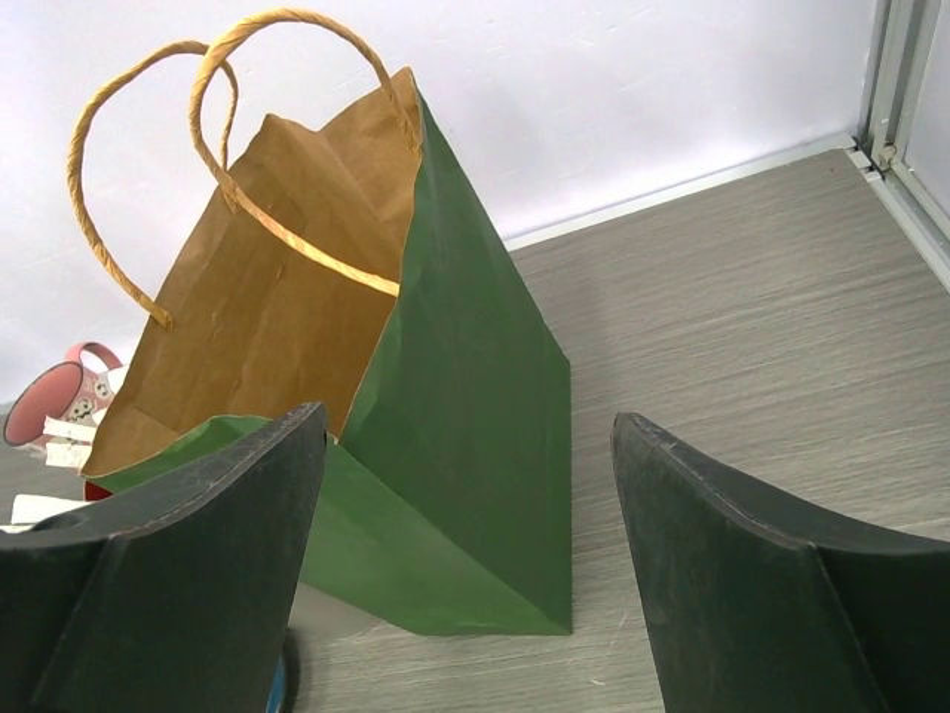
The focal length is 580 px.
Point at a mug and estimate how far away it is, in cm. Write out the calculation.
Pixel: (67, 392)
Edge pixels: (19, 448), (113, 353)
Apparent size = sqrt((113 - 19)**2 + (448 - 353)**2) = 134 px
Actual size ~ 12.8 cm
Distance from the camera = focal length * actual size / apparent size = 580 * 12.8 / 134 = 55.4 cm
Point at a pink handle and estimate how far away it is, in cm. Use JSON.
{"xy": [94, 348], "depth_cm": 57.9}
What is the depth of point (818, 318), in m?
0.42
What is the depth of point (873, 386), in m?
0.38
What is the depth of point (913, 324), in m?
0.39
